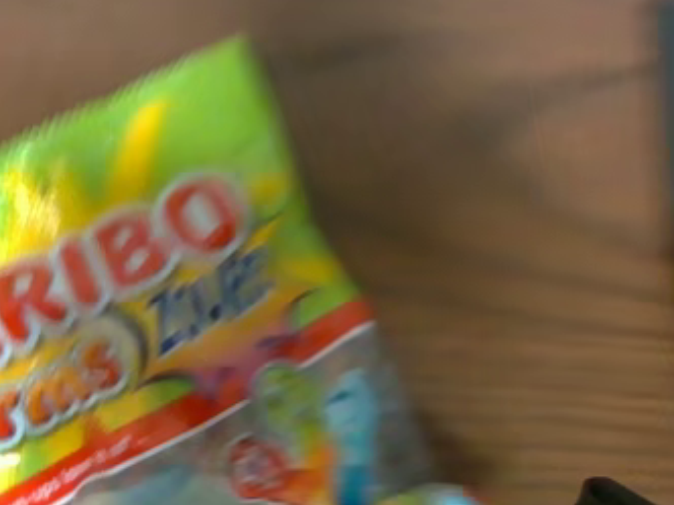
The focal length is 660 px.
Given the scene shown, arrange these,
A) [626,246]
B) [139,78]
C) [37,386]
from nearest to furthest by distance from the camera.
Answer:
[37,386]
[139,78]
[626,246]

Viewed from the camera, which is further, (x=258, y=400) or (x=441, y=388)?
(x=441, y=388)

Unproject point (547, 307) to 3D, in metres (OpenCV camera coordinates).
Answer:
(0.064, 0.017, 0.209)

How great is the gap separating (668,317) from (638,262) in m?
0.020

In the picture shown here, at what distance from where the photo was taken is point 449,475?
0.191m

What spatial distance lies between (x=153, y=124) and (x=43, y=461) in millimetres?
89

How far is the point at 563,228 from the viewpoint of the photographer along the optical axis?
217 mm

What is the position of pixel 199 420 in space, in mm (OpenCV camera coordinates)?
(-33, 41, 156)

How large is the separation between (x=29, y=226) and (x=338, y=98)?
100 millimetres

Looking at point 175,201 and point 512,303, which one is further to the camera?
point 512,303

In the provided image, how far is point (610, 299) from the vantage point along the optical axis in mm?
215

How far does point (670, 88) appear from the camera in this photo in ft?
0.775

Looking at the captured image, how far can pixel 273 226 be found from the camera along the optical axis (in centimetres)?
17.7

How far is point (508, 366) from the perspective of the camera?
20.2 cm

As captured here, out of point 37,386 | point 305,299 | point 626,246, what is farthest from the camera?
point 626,246

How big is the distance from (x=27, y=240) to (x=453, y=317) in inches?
4.82

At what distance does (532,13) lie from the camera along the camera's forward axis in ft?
0.761

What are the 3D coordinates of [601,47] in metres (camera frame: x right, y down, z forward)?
(0.089, -0.069, 0.235)

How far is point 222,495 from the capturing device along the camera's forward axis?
0.497 feet

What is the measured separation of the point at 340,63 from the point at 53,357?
12.4 cm

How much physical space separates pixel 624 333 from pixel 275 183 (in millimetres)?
120

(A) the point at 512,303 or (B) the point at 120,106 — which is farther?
(A) the point at 512,303

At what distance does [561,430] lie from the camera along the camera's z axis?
20.2 cm
